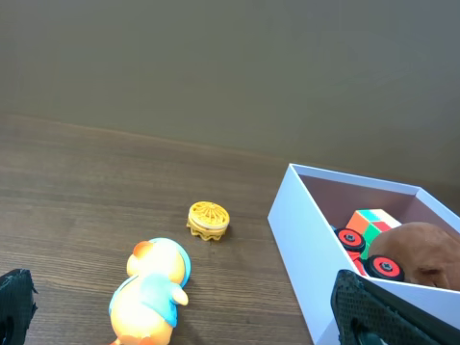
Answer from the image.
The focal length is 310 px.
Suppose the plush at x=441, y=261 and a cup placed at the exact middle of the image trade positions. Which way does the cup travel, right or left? right
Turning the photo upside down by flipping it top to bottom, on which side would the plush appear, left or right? right
